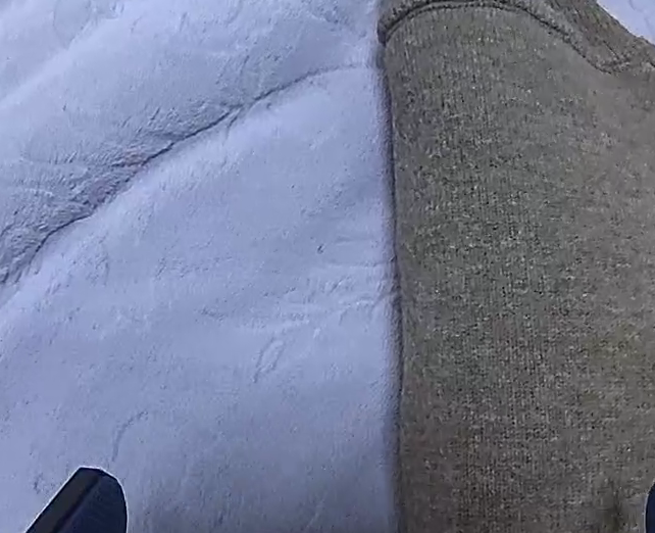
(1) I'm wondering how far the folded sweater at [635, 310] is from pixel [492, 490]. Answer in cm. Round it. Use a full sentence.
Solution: The folded sweater at [635, 310] lies at a distance from pixel [492, 490] of about 5 centimeters.
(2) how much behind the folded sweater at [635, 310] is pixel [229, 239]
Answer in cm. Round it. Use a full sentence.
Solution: Pixel [229, 239] is farther from the camera than the folded sweater at [635, 310] by 4 centimeters.
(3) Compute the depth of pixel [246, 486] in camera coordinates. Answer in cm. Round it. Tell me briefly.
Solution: The scene depth at pixel [246, 486] is 14 centimeters.
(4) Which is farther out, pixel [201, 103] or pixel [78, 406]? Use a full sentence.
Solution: Of pixel [201, 103] and pixel [78, 406], the one farther from the camera is pixel [201, 103].
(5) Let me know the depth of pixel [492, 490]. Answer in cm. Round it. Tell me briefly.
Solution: Pixel [492, 490] appears at a camera distance of 12 centimeters.
